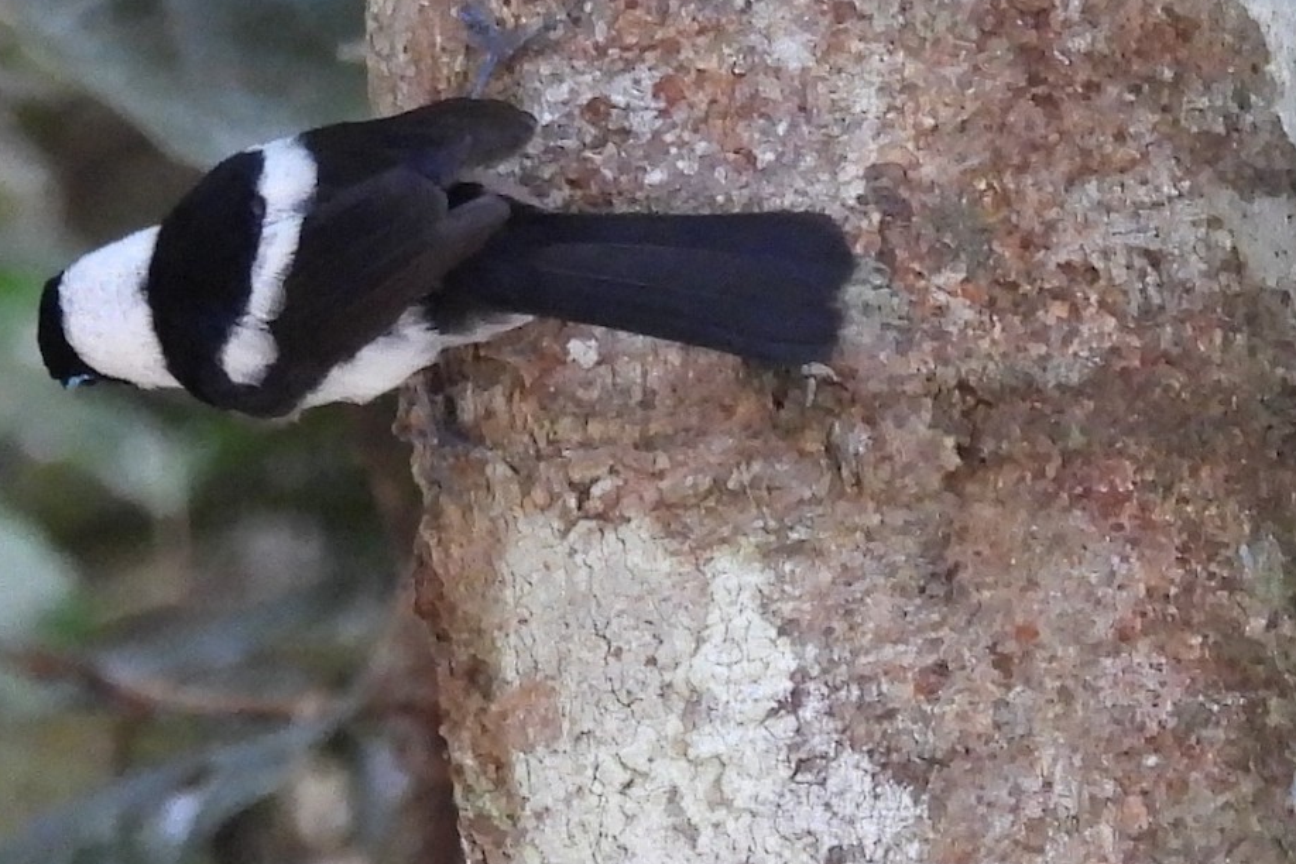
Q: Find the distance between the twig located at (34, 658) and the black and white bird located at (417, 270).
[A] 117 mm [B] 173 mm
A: B
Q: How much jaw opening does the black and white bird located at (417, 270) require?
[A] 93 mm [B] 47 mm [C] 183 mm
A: B
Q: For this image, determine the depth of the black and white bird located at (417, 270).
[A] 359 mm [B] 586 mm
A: B
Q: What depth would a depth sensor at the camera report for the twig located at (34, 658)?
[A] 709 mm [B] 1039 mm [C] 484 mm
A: A
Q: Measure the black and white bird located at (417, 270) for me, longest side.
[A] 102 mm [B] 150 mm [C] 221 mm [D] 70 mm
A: B
